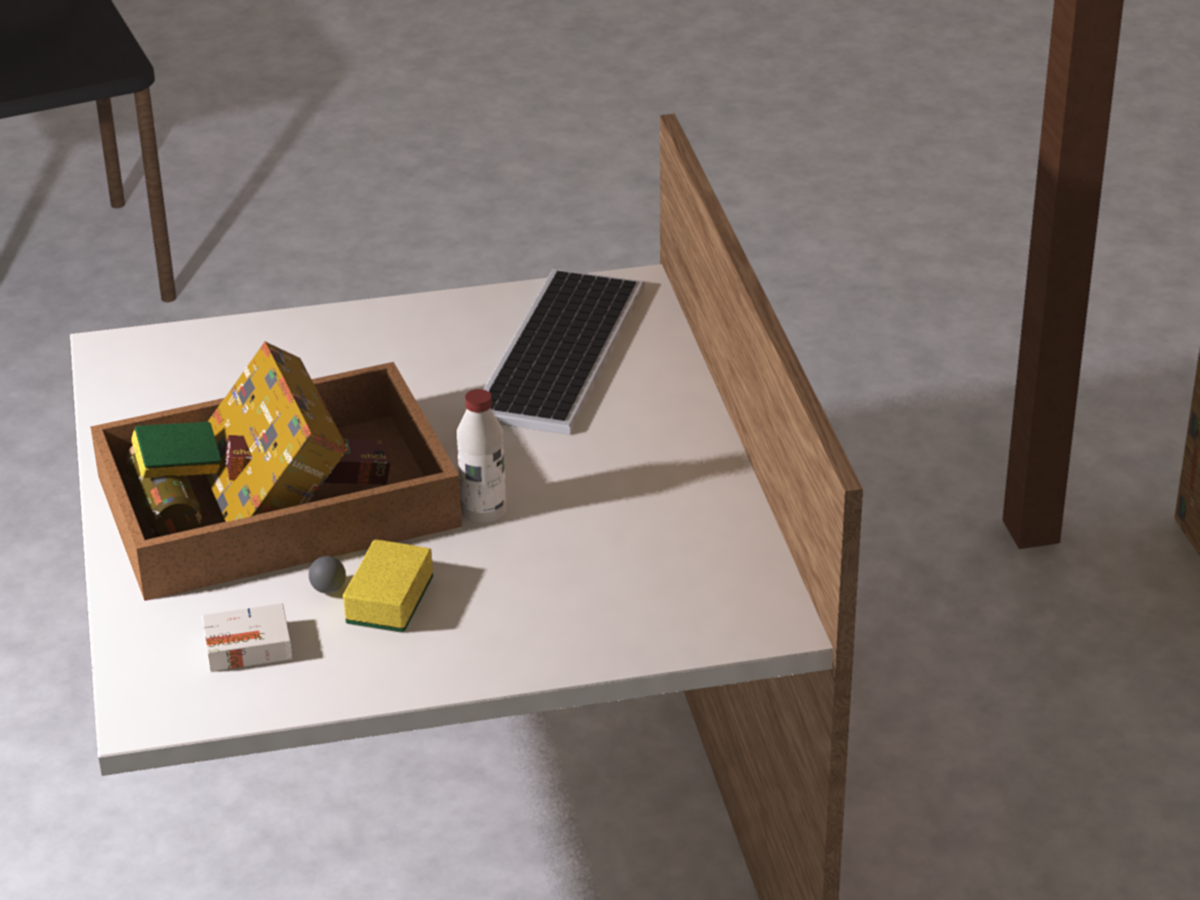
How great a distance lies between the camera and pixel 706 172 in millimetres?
4977

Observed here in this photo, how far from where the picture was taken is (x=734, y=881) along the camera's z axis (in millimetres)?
3373

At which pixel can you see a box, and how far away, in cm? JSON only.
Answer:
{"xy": [247, 637], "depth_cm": 275.1}

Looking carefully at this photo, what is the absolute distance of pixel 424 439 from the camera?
2990mm

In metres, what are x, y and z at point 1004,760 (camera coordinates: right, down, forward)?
(0.575, 0.441, 3.562)

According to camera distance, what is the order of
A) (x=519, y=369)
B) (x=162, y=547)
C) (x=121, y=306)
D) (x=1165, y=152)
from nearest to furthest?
(x=162, y=547), (x=519, y=369), (x=121, y=306), (x=1165, y=152)

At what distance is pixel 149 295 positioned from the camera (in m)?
4.62

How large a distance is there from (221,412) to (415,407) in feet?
0.76

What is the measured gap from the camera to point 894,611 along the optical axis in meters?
3.84

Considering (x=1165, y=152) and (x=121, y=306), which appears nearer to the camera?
(x=121, y=306)

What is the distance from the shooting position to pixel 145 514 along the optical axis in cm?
292.3

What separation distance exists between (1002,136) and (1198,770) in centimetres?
188.9

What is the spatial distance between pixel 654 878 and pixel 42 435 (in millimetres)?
1473

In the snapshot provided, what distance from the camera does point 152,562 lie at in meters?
2.82

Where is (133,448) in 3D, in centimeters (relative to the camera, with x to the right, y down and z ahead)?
(-55.8, -0.2, 300.1)

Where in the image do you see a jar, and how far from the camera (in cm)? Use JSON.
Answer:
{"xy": [165, 500], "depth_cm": 290.1}

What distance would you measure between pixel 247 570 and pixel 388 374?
35.2 centimetres

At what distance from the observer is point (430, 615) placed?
2822 mm
